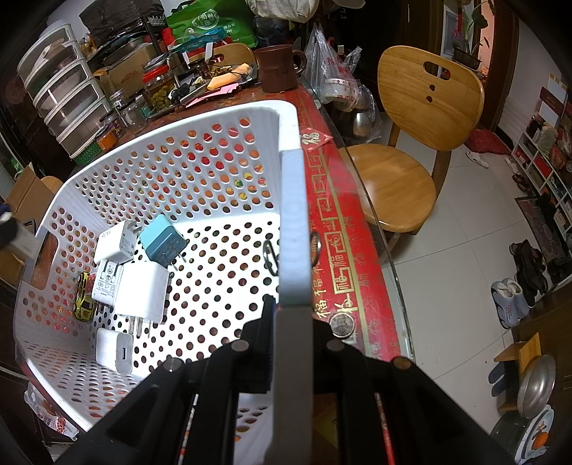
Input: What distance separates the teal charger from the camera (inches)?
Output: 7.9 in.
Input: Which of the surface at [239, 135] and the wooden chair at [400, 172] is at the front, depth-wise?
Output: The surface at [239, 135].
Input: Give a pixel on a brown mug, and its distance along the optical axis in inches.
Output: [277, 70], 15.2 in
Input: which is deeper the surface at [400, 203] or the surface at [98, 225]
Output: The surface at [400, 203].
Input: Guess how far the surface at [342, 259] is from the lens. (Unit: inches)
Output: 8.1 in.
